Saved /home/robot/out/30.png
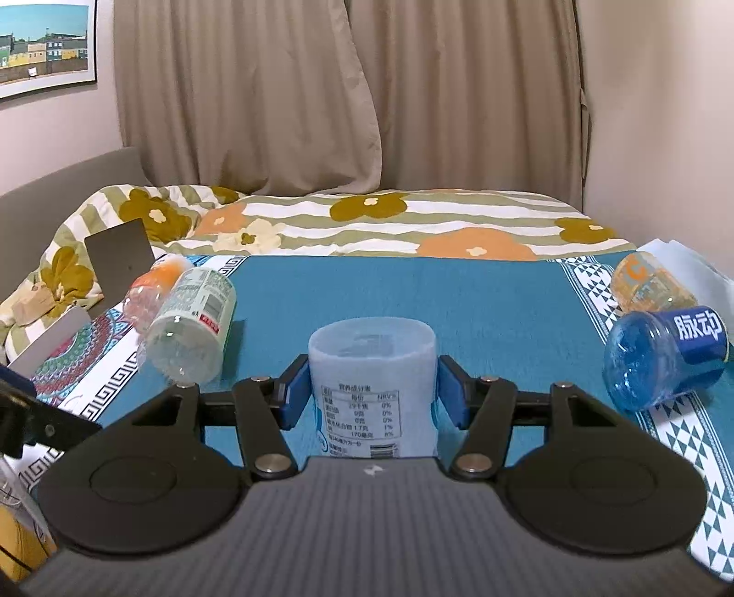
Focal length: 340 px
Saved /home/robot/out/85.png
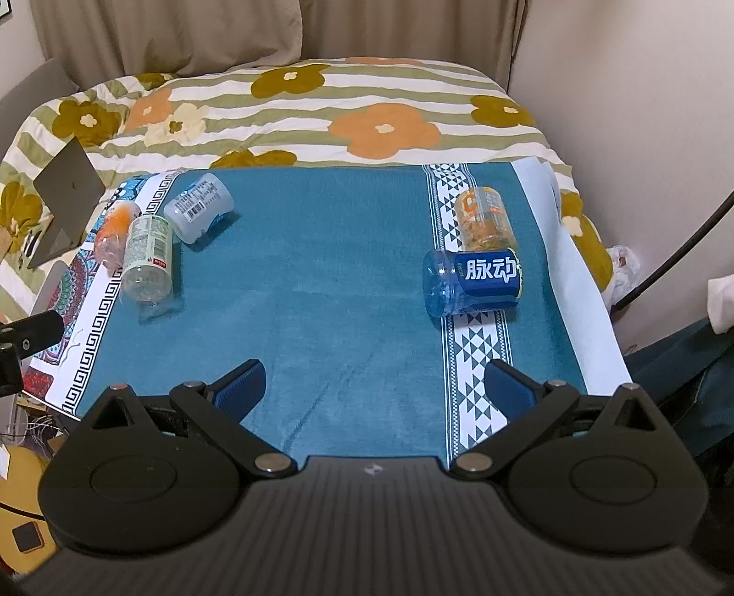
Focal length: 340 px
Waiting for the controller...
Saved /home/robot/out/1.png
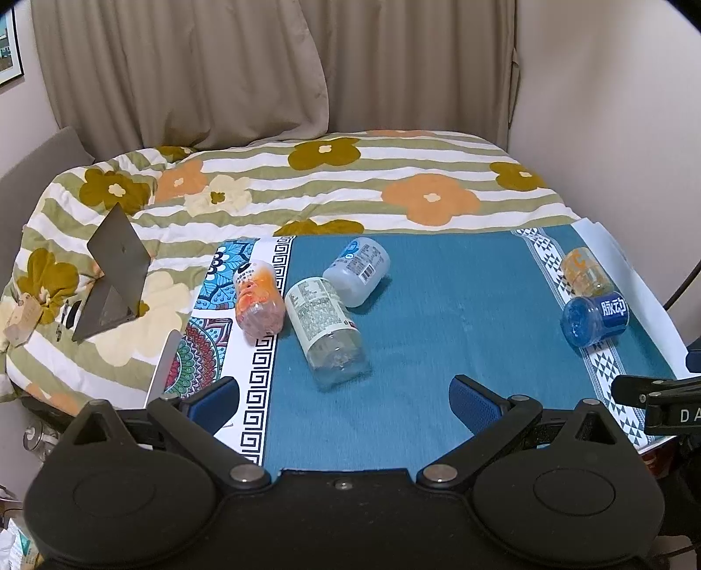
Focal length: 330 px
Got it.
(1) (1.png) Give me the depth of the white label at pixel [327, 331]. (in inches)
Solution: Approximately 12.5 inches.
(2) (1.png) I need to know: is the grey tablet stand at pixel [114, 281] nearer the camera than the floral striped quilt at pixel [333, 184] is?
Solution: yes
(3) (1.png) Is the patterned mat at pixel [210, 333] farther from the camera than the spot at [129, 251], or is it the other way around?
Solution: The spot at [129, 251] is the farther one.
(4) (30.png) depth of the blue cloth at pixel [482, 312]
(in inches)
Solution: It's 11.2 inches away.
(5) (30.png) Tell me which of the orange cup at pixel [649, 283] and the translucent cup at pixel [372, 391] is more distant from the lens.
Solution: I'd go with the orange cup.
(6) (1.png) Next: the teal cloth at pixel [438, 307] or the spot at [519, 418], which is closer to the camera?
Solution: I'd say the spot at [519, 418].
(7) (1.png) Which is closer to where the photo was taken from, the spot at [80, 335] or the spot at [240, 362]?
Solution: That would be the spot at [240, 362].
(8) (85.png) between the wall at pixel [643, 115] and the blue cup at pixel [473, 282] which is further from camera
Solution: The wall is more distant.
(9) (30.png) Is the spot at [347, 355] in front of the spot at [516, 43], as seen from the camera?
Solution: yes
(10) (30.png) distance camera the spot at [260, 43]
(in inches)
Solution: About 43.4 inches.
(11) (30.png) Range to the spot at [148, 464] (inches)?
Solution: Maybe 1.9 inches.
